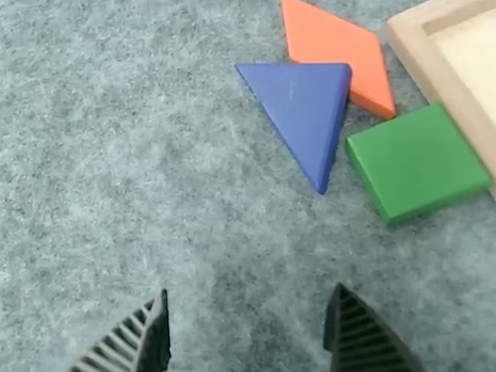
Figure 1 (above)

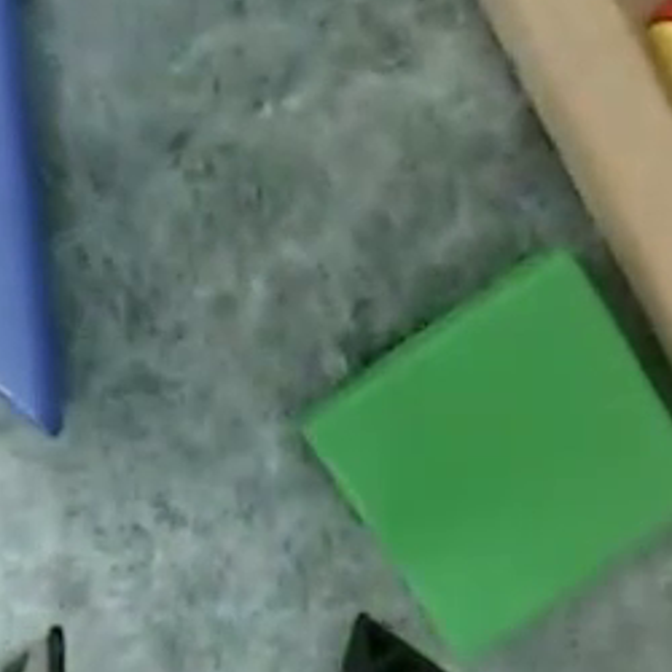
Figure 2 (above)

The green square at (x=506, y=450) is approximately 4 cm in width.
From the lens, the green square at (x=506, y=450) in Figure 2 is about 14 cm away.
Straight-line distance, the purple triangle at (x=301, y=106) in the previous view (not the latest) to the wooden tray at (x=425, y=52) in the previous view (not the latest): 5 cm.
